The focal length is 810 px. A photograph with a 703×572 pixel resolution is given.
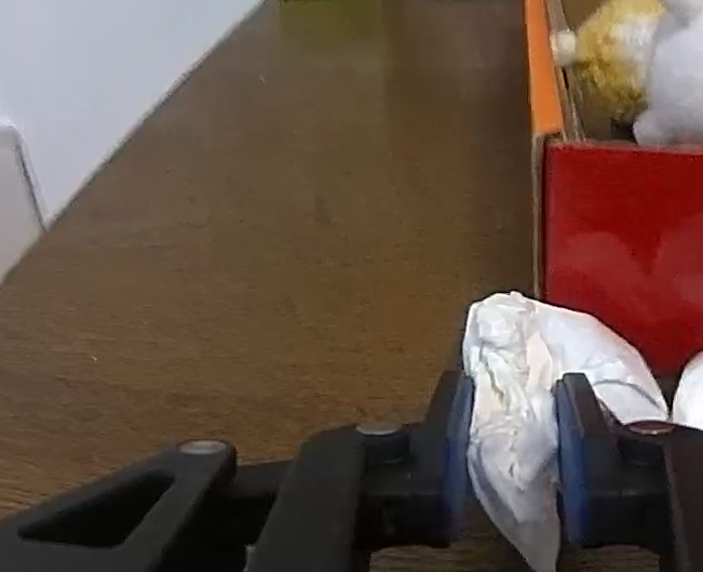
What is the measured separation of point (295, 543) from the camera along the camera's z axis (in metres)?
0.077

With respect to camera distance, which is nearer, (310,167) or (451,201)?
(451,201)

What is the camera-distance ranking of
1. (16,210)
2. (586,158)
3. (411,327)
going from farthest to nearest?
1. (16,210)
2. (411,327)
3. (586,158)

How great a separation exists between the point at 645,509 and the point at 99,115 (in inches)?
29.43

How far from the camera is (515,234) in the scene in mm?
266

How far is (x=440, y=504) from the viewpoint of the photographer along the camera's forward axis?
94 mm

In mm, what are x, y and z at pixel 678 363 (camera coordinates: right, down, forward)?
(83, 21, 196)

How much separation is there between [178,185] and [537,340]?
20.2cm

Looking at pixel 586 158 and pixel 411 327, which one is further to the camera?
pixel 411 327

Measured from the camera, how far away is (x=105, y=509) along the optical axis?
0.289 feet

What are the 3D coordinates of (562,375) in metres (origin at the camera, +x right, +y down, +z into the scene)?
(0.036, 0.016, 0.137)

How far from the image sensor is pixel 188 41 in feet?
2.253

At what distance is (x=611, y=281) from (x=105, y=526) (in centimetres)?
13.4

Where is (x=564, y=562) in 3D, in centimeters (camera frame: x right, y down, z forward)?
(4.4, 6.1, 16.4)

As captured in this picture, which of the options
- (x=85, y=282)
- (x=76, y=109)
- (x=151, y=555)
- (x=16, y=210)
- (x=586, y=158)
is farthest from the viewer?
(x=16, y=210)

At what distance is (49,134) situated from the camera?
788mm

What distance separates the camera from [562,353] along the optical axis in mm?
154

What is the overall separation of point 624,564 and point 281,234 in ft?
0.551

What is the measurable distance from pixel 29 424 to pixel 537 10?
7.72 inches

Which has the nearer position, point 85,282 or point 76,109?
point 85,282

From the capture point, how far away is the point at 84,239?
0.974 ft

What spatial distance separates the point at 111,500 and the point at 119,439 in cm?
12.9

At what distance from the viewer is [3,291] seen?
0.905 feet
